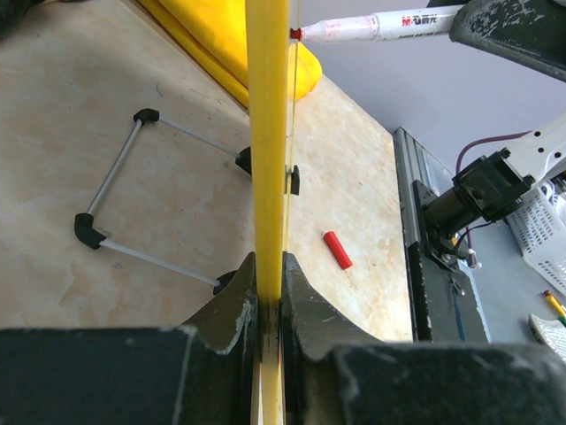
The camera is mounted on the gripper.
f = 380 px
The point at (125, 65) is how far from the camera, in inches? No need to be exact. about 14 in
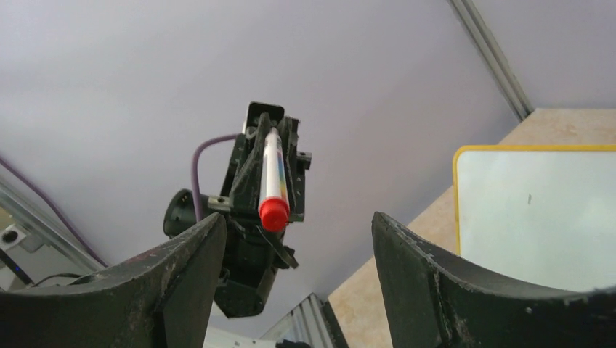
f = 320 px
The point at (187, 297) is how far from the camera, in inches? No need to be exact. about 4 in
